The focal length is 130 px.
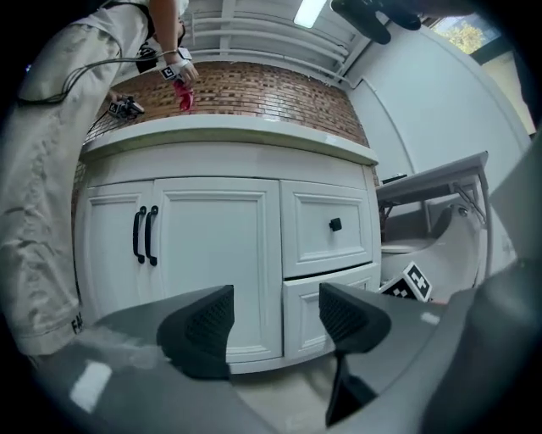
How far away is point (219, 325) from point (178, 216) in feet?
0.786

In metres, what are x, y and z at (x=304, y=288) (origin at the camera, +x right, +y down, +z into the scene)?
(0.070, 0.156, 0.256)

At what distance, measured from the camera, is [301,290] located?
255 millimetres

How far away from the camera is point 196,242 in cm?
23.2

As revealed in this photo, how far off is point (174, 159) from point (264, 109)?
94.2 centimetres

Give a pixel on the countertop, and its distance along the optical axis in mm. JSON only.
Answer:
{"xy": [228, 129], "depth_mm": 235}

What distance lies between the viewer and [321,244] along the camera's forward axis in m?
0.290

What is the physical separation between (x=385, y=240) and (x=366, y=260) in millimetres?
814

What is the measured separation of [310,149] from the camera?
307 millimetres

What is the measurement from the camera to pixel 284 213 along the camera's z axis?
0.906ft

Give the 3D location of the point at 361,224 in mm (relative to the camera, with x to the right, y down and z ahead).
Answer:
(253, 18, 322)

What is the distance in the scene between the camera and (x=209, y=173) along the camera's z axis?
0.252m

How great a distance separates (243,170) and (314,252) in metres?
0.245

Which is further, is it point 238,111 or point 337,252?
point 238,111

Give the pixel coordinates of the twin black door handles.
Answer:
(143, 236)

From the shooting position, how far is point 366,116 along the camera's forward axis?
977 mm

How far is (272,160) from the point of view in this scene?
0.286 meters

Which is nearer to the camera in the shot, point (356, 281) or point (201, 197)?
point (201, 197)
